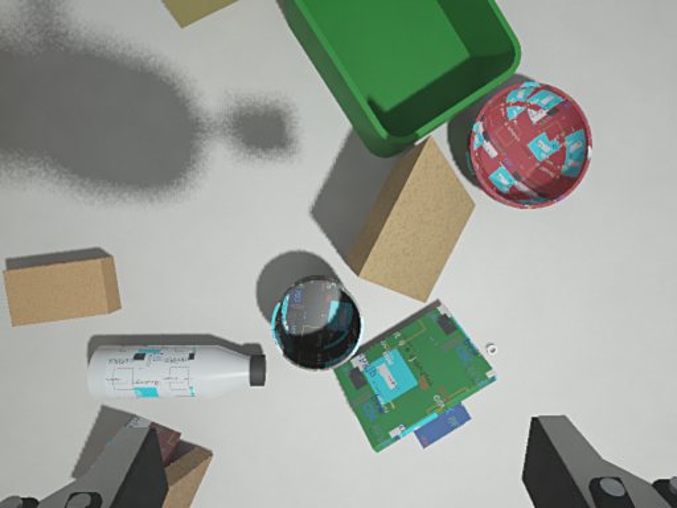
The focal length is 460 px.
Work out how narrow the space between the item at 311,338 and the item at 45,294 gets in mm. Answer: 156mm
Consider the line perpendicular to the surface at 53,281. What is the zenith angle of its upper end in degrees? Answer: 0 degrees
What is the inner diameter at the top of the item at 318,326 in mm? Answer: 76mm
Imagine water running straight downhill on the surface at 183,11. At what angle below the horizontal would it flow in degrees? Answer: 90 degrees
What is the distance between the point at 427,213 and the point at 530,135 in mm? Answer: 170mm
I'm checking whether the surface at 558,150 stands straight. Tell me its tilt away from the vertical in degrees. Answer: 39 degrees
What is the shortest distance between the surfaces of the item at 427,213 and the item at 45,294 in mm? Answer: 227mm
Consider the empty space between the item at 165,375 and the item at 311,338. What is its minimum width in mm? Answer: 25mm
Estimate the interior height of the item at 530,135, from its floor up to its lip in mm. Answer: 45mm
